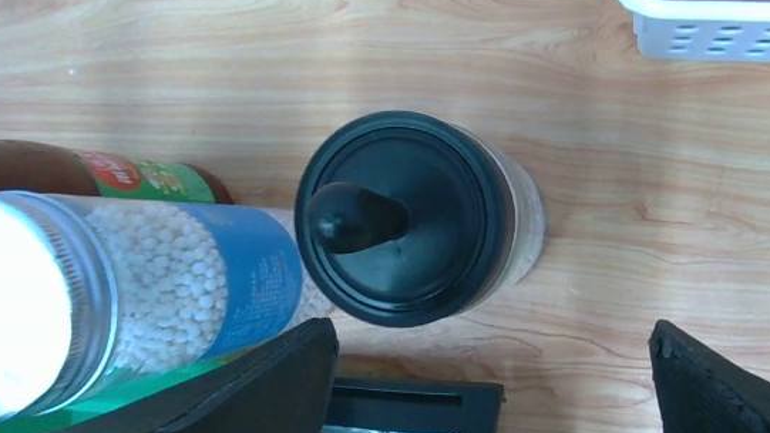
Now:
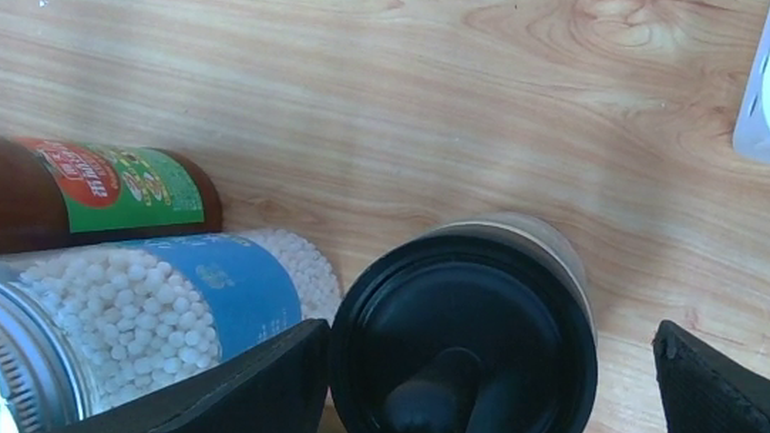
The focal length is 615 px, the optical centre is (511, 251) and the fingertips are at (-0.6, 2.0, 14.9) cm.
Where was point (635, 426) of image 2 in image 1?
[613, 318]
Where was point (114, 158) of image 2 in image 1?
[136, 161]
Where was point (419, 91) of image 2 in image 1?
[374, 70]
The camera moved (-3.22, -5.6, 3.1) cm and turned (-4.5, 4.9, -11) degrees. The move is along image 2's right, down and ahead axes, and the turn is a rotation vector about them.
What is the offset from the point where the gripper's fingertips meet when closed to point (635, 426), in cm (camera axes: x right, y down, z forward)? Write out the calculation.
Same point in image 1: (613, 318)
Lens distortion: small
With the camera's turn undone = (613, 318) rotated by (4.5, -4.9, 11) degrees = (550, 282)
Shift in y = 282 - 426 = -144 px
Pixels from centre = 282 - 251 = 31 px
Depth = (focal length * move down - pixels from centre * move ahead) / shift = (615 * (-5.6) - 31 * 3.1) / (-144) = (-3444 - 96.1) / (-144) = -3540.1 / (-144) = 24.6 cm
Right of the camera = (x - centre x) * depth / focal length = (635 - 511) * 24.6 / 615 = 5.0 cm
Down from the camera = (y - centre y) * depth / focal length = (426 - 251) * 24.6 / 615 = 7.0 cm
Offset = (right, down, depth) - fingertips = (5.0, 7.0, 24.6) - (-0.6, 2.0, 14.9) = (5.6, 5.0, 9.7) cm
Would closing now pinch that exact spot? no
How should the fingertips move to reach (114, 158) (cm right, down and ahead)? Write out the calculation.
Same point in image 1: (136, 161)
Lens distortion: small
With the camera's turn undone = (136, 161) rotated by (4.5, -4.9, 11) degrees = (83, 23)
Shift in y = 23 - 158 = -135 px
Pixels from centre = 23 - 251 = -228 px
Depth = (focal length * move down - pixels from centre * move ahead) / shift = (615 * (-5.6) - (-228) * 3.1) / (-135) = (-3444 - (-706.8)) / (-135) = -2737.2 / (-135) = 20.3 cm
Right of the camera ≈ -13.3 cm
Down from the camera ≈ -3.1 cm
Offset = (right, down, depth) - fingertips = (-13.3, -3.1, 20.3) - (-0.6, 2.0, 14.9) = (-12.7, -5.1, 5.4) cm
Would closing now pinch that exact spot? no
